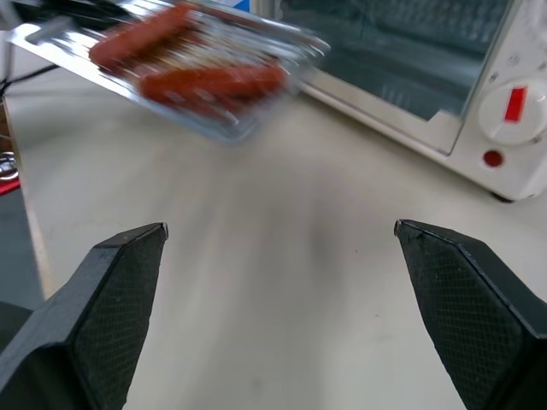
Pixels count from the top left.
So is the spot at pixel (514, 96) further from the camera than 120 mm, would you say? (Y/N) Y
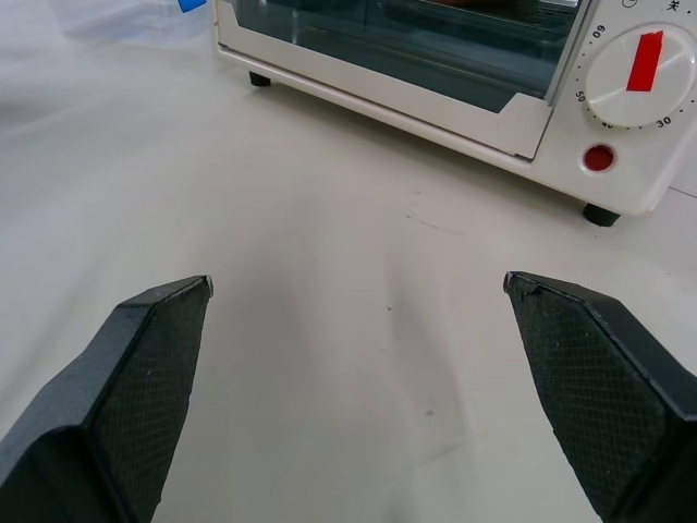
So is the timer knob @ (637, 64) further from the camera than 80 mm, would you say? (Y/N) Y
